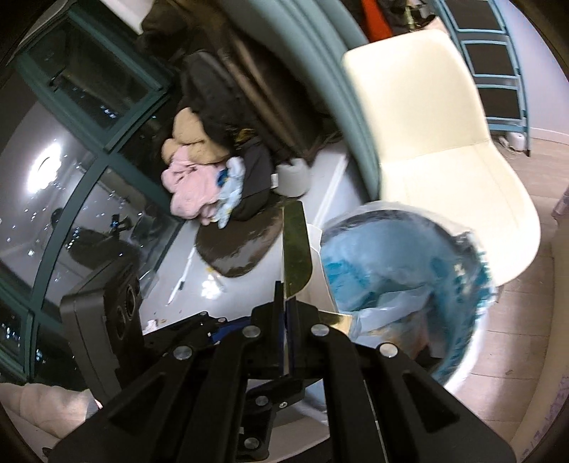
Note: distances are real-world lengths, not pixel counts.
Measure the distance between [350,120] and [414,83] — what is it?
249 mm

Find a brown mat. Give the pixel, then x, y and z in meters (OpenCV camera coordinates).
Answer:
(238, 249), at (-0.104, 0.033, 0.516)

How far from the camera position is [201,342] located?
14.8cm

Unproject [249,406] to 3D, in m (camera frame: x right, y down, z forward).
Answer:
(-0.017, 0.090, 0.088)

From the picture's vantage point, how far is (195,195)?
0.594 meters

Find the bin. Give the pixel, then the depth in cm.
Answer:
[408,270], 30.5 cm

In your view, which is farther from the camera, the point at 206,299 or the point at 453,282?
the point at 206,299

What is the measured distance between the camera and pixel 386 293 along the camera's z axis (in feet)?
1.180

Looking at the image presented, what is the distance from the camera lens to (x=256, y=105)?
391 mm

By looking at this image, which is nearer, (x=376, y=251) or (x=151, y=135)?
(x=376, y=251)

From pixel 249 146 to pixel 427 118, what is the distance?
50.0cm

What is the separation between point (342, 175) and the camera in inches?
20.90

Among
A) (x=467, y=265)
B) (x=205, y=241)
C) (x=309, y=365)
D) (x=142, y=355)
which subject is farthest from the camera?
(x=205, y=241)

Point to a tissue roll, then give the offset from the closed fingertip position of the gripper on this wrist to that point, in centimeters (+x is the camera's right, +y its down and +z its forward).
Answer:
(293, 177), offset (2.4, -16.6, 34.7)

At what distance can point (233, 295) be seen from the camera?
0.494 m

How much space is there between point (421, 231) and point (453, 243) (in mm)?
43

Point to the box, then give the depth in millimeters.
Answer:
(294, 245), 123 millimeters

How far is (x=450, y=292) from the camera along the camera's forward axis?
191mm

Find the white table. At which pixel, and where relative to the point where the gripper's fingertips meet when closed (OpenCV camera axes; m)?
(242, 295), offset (-0.092, 0.099, 0.348)

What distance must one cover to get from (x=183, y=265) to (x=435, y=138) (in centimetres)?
95.5

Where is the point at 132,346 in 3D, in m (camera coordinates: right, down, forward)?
(-0.084, 0.062, 0.089)

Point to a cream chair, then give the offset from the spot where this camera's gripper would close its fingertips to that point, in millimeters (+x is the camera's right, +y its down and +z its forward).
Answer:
[437, 135], offset (454, -330, 337)

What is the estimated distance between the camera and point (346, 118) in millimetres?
423
